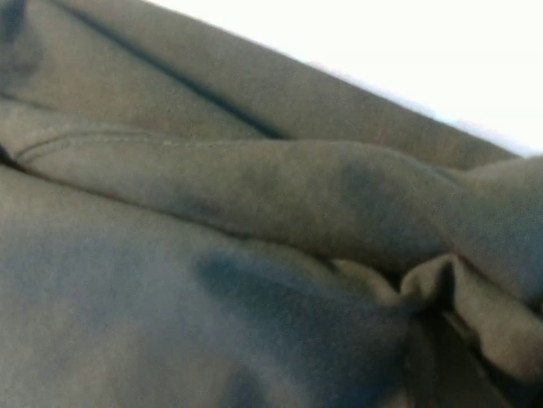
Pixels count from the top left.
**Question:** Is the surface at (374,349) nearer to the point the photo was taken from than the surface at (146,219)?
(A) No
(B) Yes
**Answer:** B

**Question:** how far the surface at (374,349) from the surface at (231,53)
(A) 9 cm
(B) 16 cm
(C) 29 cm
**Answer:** A

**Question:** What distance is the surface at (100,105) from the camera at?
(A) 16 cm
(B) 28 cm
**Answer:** A

